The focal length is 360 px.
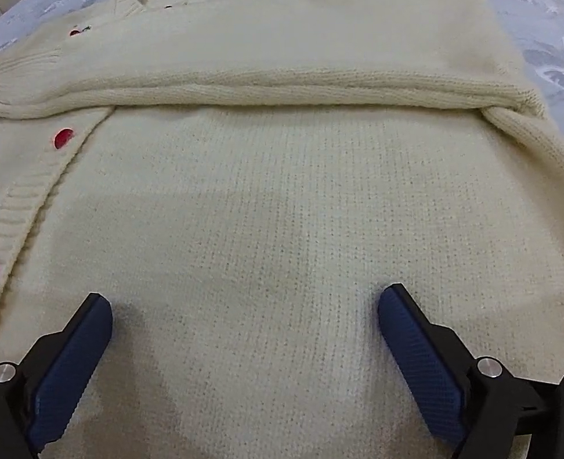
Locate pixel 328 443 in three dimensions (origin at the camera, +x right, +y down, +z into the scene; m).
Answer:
(0.013, 0.056, 0.082)

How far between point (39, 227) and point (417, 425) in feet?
0.510

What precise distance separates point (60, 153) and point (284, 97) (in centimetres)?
11.6

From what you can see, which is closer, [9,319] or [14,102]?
[9,319]

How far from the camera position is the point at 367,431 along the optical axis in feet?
0.273

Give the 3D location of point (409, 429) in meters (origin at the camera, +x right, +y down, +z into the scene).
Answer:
(0.035, 0.054, 0.082)

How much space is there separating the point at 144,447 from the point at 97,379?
0.026 metres

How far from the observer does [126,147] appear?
153mm

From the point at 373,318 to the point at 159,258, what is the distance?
0.072 metres

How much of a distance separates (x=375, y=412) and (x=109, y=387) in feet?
0.251

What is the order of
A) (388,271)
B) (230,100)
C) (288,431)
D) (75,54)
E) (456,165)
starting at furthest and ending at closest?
1. (75,54)
2. (230,100)
3. (456,165)
4. (388,271)
5. (288,431)

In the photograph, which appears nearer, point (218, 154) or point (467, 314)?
point (467, 314)

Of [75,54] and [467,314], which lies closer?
[467,314]

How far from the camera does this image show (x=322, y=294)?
0.107m

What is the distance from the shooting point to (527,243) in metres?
0.109

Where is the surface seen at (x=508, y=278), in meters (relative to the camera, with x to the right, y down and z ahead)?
(0.076, 0.018, 0.102)

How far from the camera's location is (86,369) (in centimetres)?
8.1

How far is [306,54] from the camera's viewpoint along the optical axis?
171 mm

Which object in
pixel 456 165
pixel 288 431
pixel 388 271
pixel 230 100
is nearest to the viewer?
pixel 288 431

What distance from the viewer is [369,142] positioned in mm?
144

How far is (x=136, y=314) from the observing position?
0.105 metres

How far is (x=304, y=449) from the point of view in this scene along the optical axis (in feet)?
0.267

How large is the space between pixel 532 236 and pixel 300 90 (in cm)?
12.0
